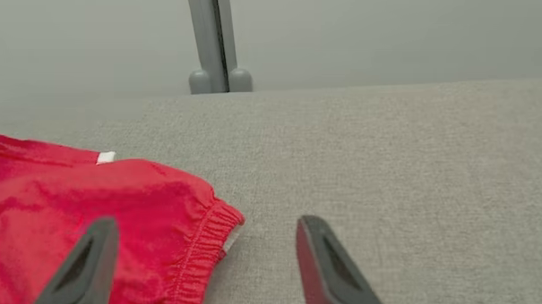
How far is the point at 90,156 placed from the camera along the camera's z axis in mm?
325

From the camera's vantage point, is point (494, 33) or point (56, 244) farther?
point (494, 33)

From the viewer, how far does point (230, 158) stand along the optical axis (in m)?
0.336

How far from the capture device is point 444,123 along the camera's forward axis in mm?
366

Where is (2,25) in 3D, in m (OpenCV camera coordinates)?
(-0.480, -0.231, 0.744)

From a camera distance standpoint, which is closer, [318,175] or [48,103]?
[318,175]

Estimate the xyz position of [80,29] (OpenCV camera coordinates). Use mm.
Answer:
(-332, -216, 746)

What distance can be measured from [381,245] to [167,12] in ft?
1.950

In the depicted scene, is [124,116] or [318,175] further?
[124,116]

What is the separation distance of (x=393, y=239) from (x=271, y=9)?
533 millimetres

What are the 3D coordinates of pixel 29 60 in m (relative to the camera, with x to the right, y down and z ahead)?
(-0.451, -0.175, 0.781)

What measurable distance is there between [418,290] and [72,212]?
201 mm

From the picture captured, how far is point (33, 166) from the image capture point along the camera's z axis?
317mm

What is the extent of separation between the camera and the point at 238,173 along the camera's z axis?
12.55 inches

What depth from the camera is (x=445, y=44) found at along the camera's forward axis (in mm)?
736

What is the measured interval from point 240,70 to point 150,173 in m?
0.531

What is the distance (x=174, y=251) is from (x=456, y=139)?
0.737ft

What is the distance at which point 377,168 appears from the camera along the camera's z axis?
0.318 metres

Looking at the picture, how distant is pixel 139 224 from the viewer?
25.1cm

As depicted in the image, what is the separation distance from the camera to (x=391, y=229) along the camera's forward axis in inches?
10.54

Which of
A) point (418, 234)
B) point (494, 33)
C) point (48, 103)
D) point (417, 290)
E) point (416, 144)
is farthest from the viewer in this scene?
point (48, 103)

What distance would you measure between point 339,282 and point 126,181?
19.8cm

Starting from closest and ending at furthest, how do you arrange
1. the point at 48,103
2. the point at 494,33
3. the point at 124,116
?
the point at 124,116
the point at 494,33
the point at 48,103
